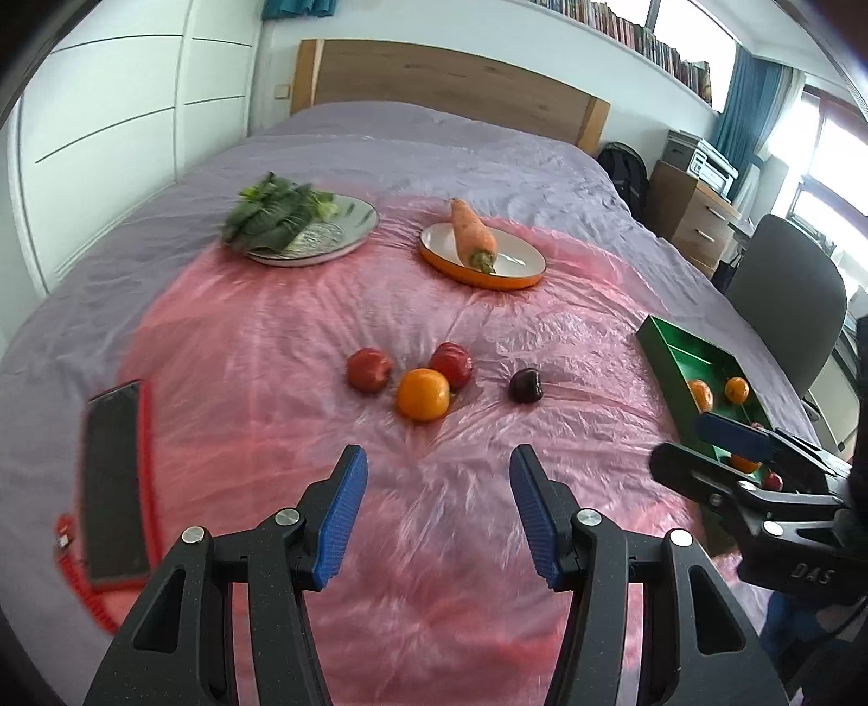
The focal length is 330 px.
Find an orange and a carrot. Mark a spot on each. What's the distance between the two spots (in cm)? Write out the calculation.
Orange: pixel (423, 390), depth ~ 22.7 cm
Carrot: pixel (474, 241), depth ~ 36.9 cm
Difference across the image ~ 17.1 cm
Depth difference = 36.9 - 22.7 = 14.2 cm
Straight-line distance = sqrt(difference across the image**2 + depth difference**2) = sqrt(17.1**2 + 14.2**2) = 22.2 cm
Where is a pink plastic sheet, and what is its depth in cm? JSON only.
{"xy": [438, 609], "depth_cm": 14.0}
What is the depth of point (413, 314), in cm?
30.4
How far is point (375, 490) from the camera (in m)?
0.182
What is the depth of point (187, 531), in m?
0.061
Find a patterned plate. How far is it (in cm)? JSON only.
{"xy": [318, 244], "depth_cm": 39.5}
